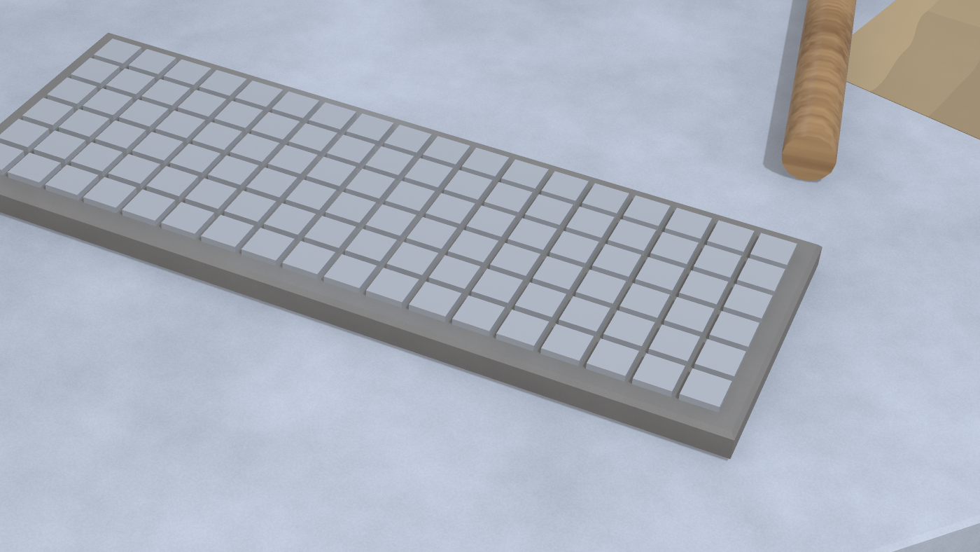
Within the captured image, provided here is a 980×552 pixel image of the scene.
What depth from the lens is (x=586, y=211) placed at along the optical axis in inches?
29.04

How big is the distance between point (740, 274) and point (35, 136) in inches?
12.35

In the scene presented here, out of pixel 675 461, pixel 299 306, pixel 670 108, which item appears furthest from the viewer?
pixel 670 108

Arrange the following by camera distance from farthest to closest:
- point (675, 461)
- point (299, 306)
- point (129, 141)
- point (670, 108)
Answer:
point (670, 108) → point (129, 141) → point (299, 306) → point (675, 461)

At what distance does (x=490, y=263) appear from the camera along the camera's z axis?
71.2 centimetres

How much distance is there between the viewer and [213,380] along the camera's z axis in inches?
26.32

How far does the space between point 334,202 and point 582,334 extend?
129mm

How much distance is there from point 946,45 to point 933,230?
161 mm

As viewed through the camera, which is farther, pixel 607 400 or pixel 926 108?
pixel 926 108

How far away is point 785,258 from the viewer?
721mm

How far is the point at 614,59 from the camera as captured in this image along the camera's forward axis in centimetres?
86.4

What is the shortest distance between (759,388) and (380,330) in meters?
0.152

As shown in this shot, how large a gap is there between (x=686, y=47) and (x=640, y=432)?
0.928 feet

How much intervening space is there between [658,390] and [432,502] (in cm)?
9.9

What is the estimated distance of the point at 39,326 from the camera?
68.6 centimetres

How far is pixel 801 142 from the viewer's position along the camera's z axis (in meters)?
0.780

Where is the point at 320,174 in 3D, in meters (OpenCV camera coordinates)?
(-0.074, -0.044, 0.747)

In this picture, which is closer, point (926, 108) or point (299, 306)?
point (299, 306)

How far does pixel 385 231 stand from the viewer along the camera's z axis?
71.9cm

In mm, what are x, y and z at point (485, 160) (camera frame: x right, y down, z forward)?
(-2, -51, 762)

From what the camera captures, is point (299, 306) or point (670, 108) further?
point (670, 108)

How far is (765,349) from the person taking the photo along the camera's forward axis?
2.233ft

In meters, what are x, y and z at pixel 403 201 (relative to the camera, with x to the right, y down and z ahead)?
(-0.037, -0.032, 0.736)
